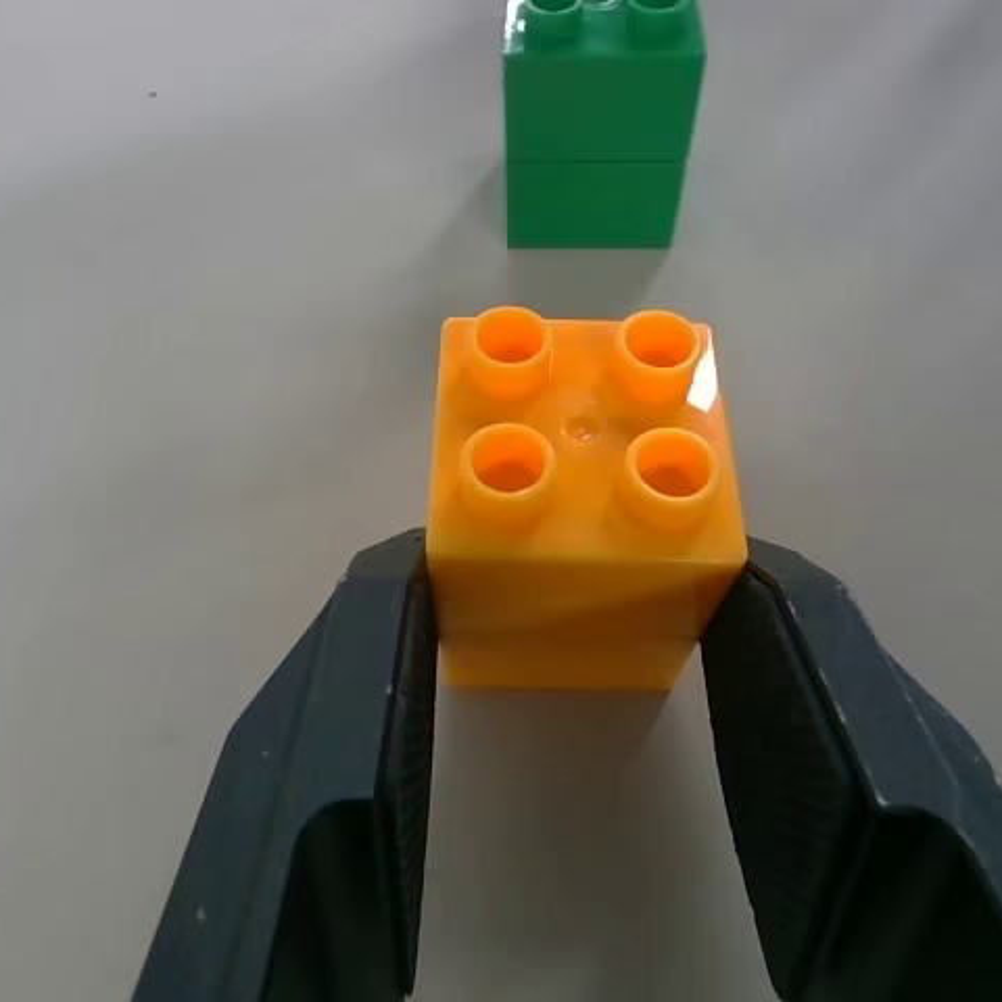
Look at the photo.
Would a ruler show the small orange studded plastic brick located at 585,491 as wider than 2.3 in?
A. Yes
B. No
B.
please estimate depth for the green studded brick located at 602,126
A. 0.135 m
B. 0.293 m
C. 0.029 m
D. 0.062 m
A.
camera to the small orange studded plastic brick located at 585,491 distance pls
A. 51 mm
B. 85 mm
B.
